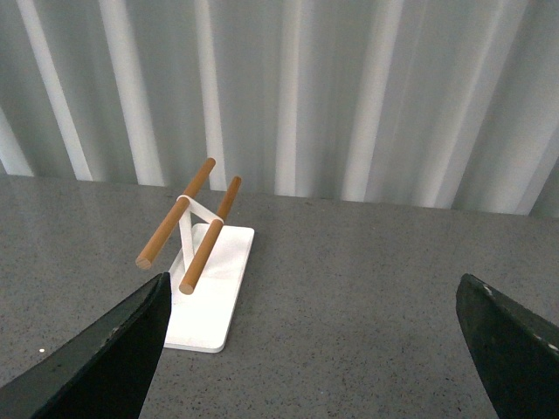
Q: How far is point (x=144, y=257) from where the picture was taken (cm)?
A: 31.9 centimetres
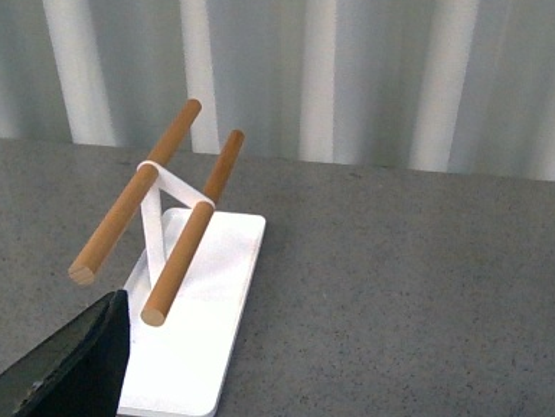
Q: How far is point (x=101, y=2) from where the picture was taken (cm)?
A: 64.2 centimetres
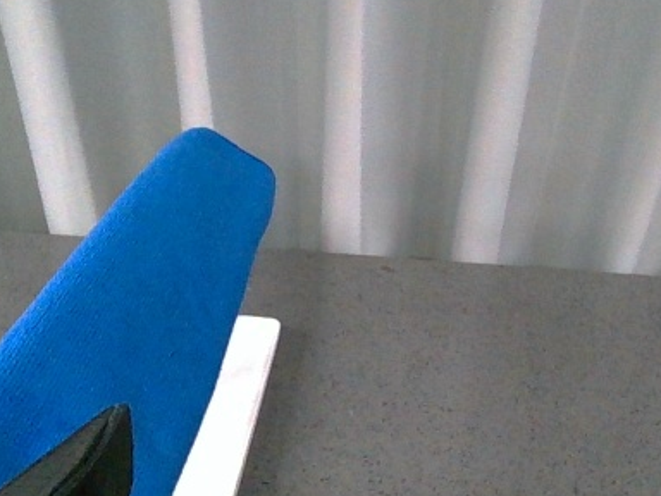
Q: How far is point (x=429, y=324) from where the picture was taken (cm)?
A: 61.0 centimetres
